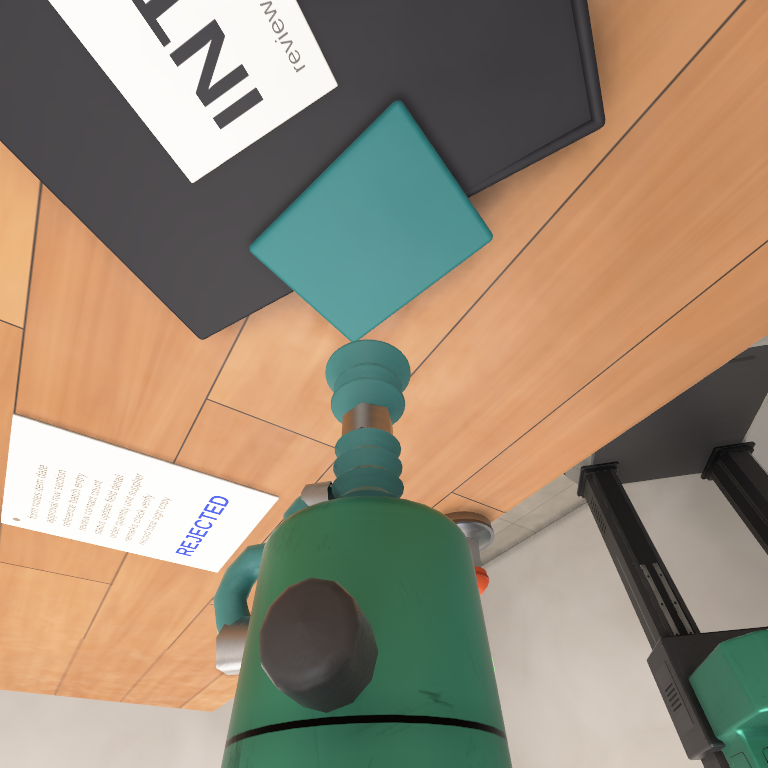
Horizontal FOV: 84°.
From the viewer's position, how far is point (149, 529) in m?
0.44

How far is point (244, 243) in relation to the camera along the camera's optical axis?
0.22 metres

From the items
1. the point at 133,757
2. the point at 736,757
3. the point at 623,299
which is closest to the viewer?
the point at 623,299

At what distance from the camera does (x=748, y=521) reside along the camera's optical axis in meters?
1.08

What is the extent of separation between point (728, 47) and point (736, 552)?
1.54 m

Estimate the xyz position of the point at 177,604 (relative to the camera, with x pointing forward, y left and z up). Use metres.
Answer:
(0.570, 0.276, -0.295)

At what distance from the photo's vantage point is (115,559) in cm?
48.5

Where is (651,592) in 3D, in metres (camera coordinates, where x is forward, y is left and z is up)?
(0.941, -0.591, -0.461)

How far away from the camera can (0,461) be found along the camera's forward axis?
1.203 ft

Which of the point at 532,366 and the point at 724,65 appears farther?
the point at 532,366

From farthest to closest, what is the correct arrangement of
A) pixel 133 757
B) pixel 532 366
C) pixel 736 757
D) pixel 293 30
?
pixel 133 757
pixel 736 757
pixel 532 366
pixel 293 30

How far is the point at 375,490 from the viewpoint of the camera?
8.6 centimetres

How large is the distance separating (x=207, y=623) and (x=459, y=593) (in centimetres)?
68.8

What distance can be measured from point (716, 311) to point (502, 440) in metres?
0.17

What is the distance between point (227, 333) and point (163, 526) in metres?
0.26

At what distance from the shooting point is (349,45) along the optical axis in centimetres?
17.0

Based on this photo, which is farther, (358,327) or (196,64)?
(358,327)

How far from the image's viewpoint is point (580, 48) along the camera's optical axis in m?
0.17

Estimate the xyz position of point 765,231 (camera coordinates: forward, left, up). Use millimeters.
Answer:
(249, -223, 89)

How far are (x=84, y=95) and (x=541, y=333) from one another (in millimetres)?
273

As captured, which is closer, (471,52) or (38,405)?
(471,52)

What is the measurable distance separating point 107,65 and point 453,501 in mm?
397

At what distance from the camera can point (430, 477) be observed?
39.8 cm
